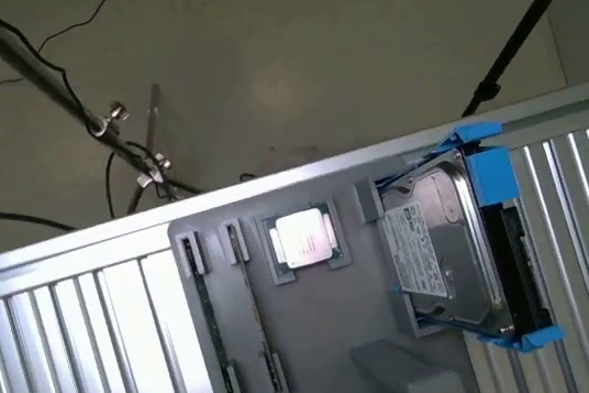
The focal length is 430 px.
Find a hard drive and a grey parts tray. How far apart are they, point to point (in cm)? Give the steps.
Hard drive: pixel (432, 222), depth ≈ 25.1 cm
Grey parts tray: pixel (337, 306), depth ≈ 35.3 cm
Difference across the image ≈ 6.9 cm
Depth difference = 35.3 − 25.1 = 10.2 cm
Total distance = √(difference across the image² + depth difference²) = √(6.9² + 10.2²) = 12.3 cm
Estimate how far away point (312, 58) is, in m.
1.25
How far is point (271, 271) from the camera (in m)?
0.35
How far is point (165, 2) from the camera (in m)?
1.26
